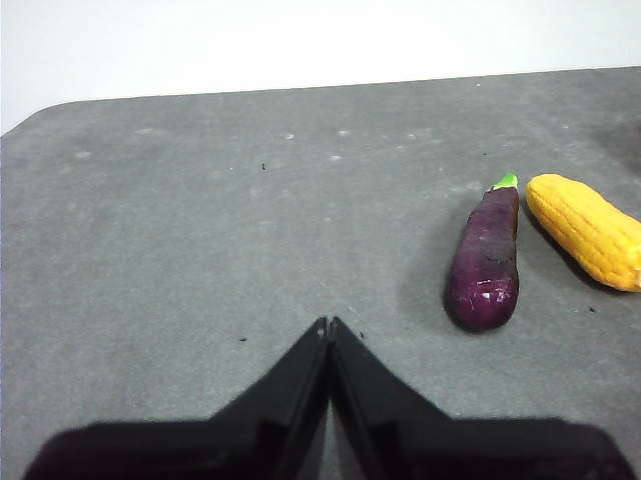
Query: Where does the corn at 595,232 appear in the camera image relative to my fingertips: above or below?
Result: The corn at 595,232 appears above the fingertips in the camera image.
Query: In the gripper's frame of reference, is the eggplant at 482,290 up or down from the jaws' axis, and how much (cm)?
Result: You'd move 4.3 centimetres down.
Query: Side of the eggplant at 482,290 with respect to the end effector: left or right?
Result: The answer is right.
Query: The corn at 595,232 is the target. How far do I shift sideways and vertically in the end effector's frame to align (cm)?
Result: It's 17.6 centimetres right and 2.8 centimetres down in the gripper's frame.
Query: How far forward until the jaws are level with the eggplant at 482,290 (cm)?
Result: 11.3 centimetres along the approach axis.
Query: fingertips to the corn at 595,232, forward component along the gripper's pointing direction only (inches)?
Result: Close to 6.6 inches.
